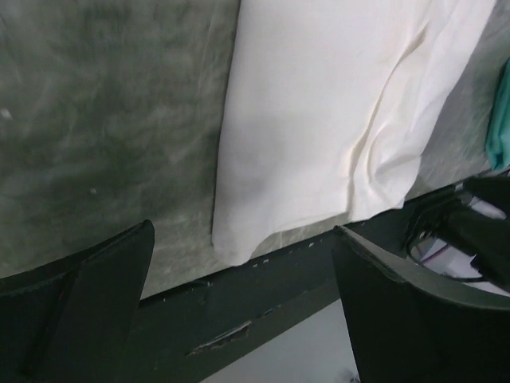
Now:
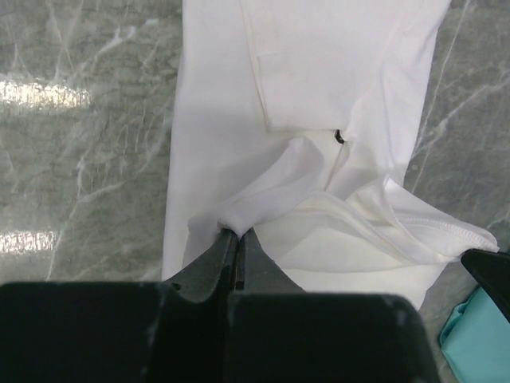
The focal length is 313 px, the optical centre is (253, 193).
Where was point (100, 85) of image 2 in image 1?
out of view
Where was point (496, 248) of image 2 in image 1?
moved
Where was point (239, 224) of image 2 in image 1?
moved
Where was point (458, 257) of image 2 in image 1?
moved
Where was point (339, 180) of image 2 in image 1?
out of view
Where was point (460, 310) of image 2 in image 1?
out of view
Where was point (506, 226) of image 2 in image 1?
out of view
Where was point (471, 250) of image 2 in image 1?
moved
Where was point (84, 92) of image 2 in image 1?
out of view
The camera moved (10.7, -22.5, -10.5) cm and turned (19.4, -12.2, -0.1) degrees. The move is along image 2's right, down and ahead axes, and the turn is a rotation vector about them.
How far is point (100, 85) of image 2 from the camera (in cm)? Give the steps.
Same point in image 1: out of view, so can't triangulate
Depth by eye ≈ 19.2 cm
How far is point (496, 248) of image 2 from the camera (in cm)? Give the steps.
Same point in image 1: it moved, so can't triangulate
Depth by eye ≈ 21.2 cm
